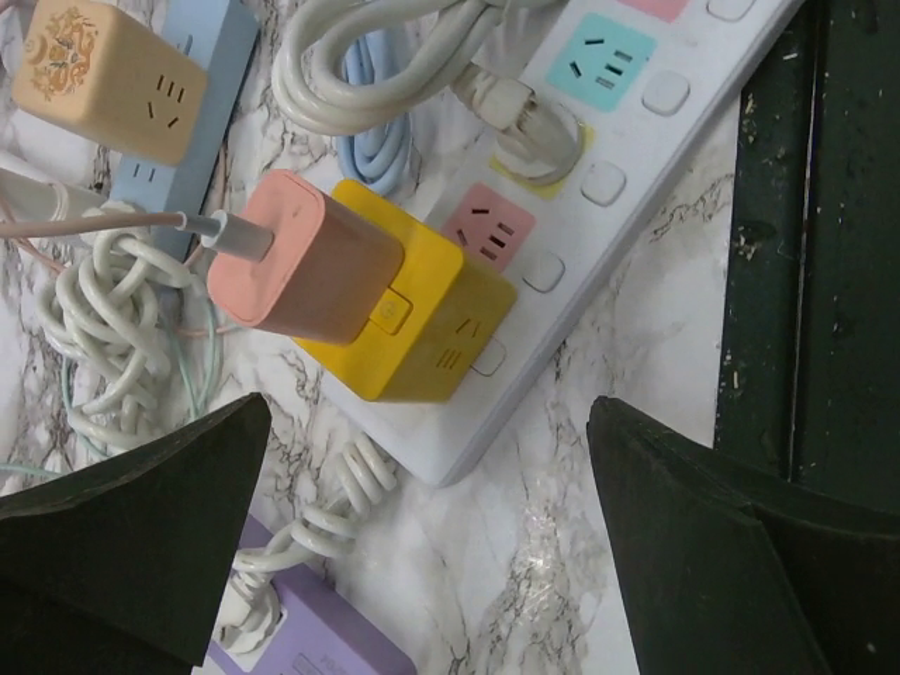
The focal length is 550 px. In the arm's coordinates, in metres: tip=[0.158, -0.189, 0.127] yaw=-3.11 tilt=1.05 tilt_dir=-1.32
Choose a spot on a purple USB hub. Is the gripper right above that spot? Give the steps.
Purple USB hub: pixel (324, 639)
Going straight down, the gripper lands at: (527, 415)
Gap right in the image ~ -0.087 m
Gap up in the image ~ -0.098 m
Image right, in the arm's axes = (cos(yaw), sin(yaw)) = (cos(-3.11), sin(-3.11)) = (-1.000, -0.032)
Image up, in the arm's axes = (-sin(yaw), cos(yaw)) = (0.032, -1.000)
Move = gap right * image right + gap up * image up = -0.087 * (-1.000, -0.032) + (-0.098) * (0.032, -1.000) = (0.084, 0.101) m
New position = tip + move = (0.158, -0.189) + (0.084, 0.101) = (0.242, -0.088) m
Distance to move = sqrt(0.084**2 + 0.101**2) = 0.131 m
Lined up (within 0.02 m)? 0.131 >= 0.02, so no
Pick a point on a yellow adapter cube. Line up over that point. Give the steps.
Yellow adapter cube: pixel (445, 303)
Going straight down, the gripper lands at: (527, 415)
Gap right in the image ~ -0.005 m
Gap up in the image ~ 0.035 m
Image right, in the arm's axes = (cos(yaw), sin(yaw)) = (cos(-3.11), sin(-3.11)) = (-1.000, -0.032)
Image up, in the arm's axes = (-sin(yaw), cos(yaw)) = (0.032, -1.000)
Move = gap right * image right + gap up * image up = -0.005 * (-1.000, -0.032) + 0.035 * (0.032, -1.000) = (0.006, -0.035) m
New position = tip + move = (0.158, -0.189) + (0.006, -0.035) = (0.164, -0.224) m
Distance to move = sqrt(0.006**2 + (-0.035)**2) = 0.036 m
Lined up already (within 0.02 m)? 0.036 >= 0.02, so no
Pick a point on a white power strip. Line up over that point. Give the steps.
White power strip: pixel (648, 71)
Going straight down, the gripper lands at: (527, 415)
Gap right in the image ~ 0.061 m
Gap up in the image ~ 0.134 m
Image right, in the arm's axes = (cos(yaw), sin(yaw)) = (cos(-3.11), sin(-3.11)) = (-1.000, -0.032)
Image up, in the arm's axes = (-sin(yaw), cos(yaw)) = (0.032, -1.000)
Move = gap right * image right + gap up * image up = 0.061 * (-1.000, -0.032) + 0.134 * (0.032, -1.000) = (-0.057, -0.136) m
New position = tip + move = (0.158, -0.189) + (-0.057, -0.136) = (0.101, -0.325) m
Distance to move = sqrt((-0.057)**2 + (-0.136)**2) = 0.147 m
Lined up already (within 0.02 m)? 0.147 >= 0.02, so no
